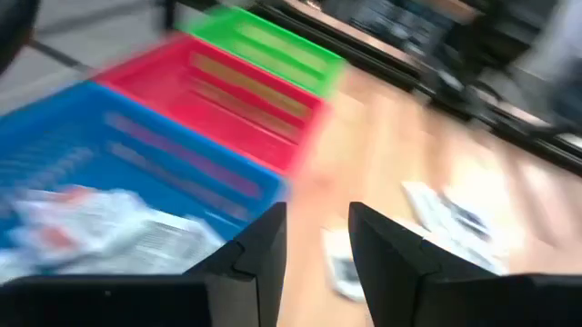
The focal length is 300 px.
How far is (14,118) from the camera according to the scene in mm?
158

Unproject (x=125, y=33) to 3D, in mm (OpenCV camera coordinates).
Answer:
(-1052, -840, 1839)

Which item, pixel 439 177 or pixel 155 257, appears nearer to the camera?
pixel 155 257

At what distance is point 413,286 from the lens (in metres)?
0.06

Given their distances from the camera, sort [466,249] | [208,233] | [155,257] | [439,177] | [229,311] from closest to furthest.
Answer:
[229,311], [155,257], [208,233], [466,249], [439,177]

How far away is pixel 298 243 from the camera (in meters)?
0.23

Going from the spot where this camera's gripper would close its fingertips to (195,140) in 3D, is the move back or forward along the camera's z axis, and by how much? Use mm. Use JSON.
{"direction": "forward", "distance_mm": 83}

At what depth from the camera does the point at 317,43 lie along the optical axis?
49.4 cm

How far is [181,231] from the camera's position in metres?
0.20

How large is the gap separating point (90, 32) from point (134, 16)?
1.186 ft

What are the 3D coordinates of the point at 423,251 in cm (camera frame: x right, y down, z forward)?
(3.0, 2.0, 6.8)

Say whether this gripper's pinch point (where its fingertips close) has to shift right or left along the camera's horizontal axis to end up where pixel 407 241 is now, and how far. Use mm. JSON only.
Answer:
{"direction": "right", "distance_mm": 19}

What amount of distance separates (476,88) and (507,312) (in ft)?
1.72

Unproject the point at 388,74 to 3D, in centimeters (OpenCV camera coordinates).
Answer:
(16.0, -15.4, 48.9)

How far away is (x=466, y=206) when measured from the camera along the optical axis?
0.32m

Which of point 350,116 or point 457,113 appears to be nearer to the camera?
point 350,116

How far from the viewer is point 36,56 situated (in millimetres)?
1457

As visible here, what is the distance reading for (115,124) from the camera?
206mm

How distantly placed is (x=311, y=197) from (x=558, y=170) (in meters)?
0.46

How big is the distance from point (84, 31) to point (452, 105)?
2072mm

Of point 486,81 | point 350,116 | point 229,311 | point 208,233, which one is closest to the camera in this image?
point 229,311

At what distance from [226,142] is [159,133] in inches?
3.23

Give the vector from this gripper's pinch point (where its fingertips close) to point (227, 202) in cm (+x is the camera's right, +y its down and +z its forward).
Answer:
(-5.7, 0.7, 10.3)

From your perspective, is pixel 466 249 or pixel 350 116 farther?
pixel 350 116

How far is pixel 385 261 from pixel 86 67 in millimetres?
1895

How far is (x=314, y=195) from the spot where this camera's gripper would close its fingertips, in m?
0.16

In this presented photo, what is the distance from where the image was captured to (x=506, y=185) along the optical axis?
1.268 feet
